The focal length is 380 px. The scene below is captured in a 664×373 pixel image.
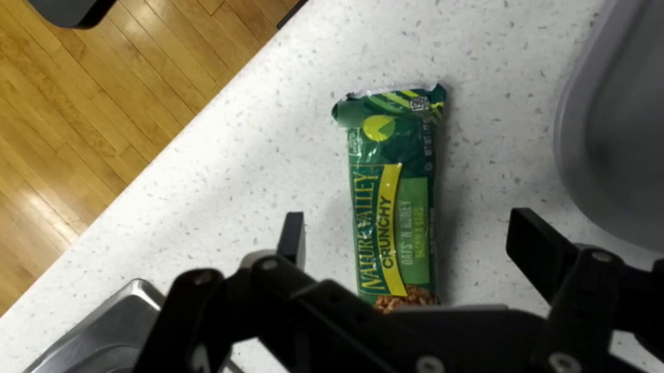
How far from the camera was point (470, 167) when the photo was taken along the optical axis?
187mm

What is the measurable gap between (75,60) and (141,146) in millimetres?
317

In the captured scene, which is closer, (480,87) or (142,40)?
(480,87)

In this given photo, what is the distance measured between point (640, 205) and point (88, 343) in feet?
1.092

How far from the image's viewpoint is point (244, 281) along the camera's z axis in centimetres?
11.5

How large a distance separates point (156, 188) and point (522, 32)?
20.7 cm

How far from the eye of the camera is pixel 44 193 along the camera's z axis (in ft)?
4.299

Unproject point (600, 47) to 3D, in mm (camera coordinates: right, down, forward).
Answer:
(104, -53, 148)

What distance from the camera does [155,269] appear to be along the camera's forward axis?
0.237 m

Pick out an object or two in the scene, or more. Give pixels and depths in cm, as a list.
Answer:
- green bar (391, 207): 17.6 cm

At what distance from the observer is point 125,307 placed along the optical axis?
0.799ft

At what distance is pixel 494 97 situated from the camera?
0.176 meters

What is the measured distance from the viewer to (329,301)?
8.9 centimetres

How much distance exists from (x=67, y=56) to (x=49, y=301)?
46.69 inches

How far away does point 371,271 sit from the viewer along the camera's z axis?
188 millimetres

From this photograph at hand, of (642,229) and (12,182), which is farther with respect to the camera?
(12,182)

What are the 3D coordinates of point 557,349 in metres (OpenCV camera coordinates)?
(0.042, 0.032, 0.072)

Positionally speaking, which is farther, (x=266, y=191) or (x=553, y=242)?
(x=266, y=191)
